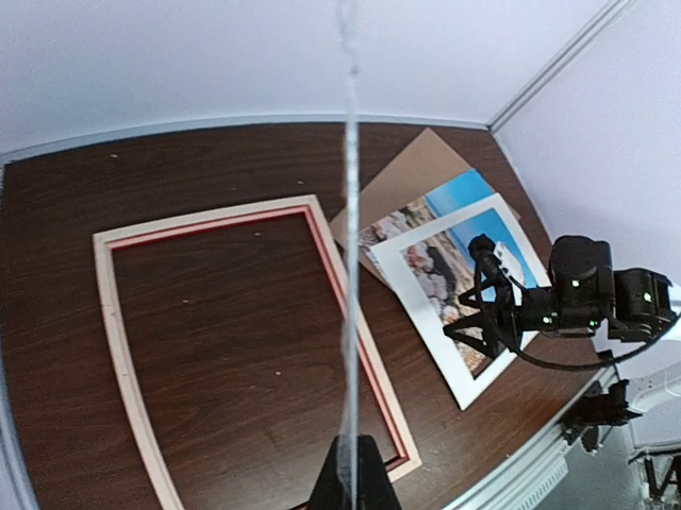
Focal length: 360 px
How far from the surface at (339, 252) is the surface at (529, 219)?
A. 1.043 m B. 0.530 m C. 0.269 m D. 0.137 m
B. 0.530 m
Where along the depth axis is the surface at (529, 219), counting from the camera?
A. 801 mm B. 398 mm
A. 801 mm
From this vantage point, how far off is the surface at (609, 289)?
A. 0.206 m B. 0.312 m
B. 0.312 m
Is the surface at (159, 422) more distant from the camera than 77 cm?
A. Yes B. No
B. No
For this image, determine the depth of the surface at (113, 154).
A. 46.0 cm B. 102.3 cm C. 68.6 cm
A. 46.0 cm
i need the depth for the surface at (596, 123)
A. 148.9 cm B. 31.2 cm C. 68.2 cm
C. 68.2 cm
